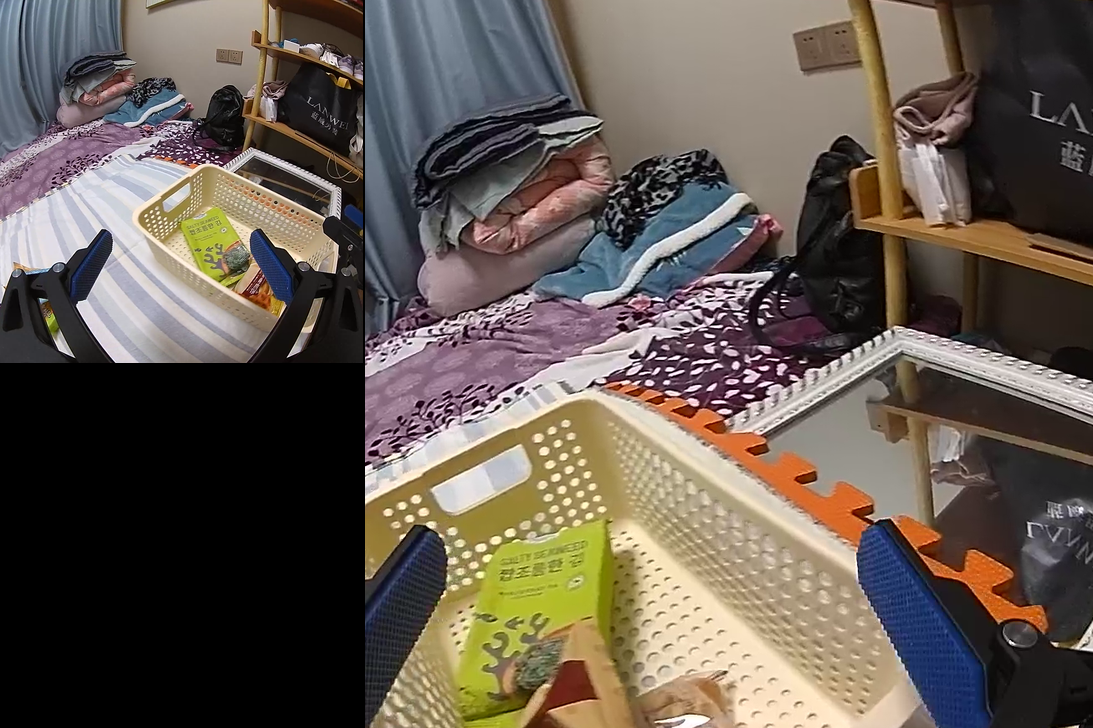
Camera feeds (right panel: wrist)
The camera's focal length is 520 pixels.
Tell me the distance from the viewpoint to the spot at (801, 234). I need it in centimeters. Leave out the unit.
91.7
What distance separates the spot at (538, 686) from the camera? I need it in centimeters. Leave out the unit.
20.1
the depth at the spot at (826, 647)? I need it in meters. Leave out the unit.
0.199
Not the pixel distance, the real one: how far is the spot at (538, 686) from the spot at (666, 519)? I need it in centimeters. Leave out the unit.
12.7
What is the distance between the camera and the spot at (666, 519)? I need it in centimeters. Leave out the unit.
29.8
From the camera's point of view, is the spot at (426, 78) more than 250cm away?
no
